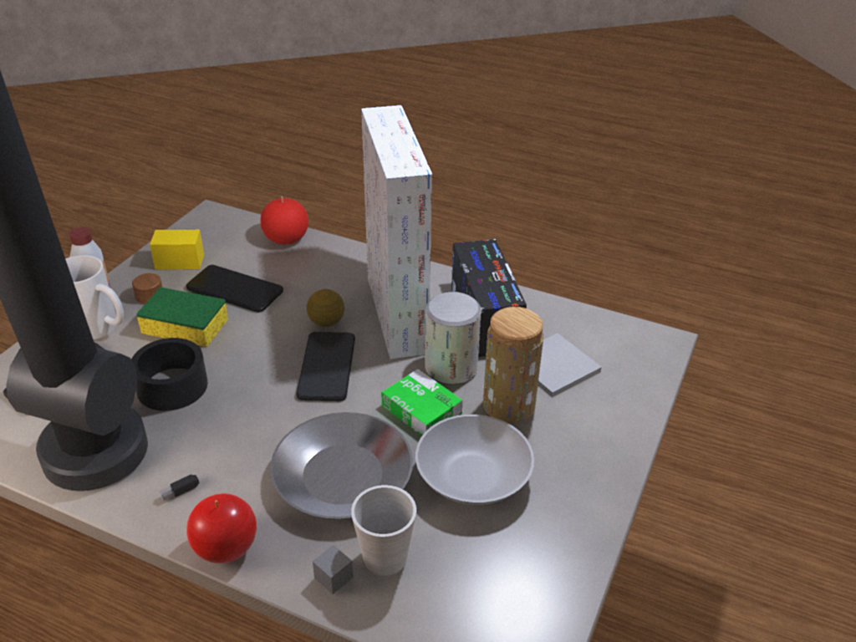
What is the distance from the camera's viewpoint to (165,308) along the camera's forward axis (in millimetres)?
1273

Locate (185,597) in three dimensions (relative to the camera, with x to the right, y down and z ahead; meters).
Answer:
(-0.455, 0.518, 1.637)

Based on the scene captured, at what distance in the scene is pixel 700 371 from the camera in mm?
2156

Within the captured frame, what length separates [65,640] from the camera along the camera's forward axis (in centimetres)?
156.3

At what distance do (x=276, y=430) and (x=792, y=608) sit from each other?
3.558 feet

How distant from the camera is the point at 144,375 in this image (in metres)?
1.14

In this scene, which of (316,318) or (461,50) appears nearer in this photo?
(316,318)

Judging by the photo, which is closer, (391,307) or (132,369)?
(132,369)

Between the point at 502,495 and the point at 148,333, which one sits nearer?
the point at 502,495

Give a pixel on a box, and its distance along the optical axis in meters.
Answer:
(397, 227), 1.114 meters

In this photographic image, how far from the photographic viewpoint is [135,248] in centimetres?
255.4

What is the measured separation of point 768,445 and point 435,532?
1216 millimetres

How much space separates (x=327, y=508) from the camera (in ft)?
3.35

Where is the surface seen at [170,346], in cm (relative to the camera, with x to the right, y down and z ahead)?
(-35.4, 3.5, 120.2)

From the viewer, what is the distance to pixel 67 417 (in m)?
0.98

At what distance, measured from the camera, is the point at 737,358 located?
219.8cm

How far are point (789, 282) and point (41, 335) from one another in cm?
210.1

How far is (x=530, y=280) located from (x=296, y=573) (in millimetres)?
1600

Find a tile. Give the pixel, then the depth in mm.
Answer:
(563,365), 1228 mm
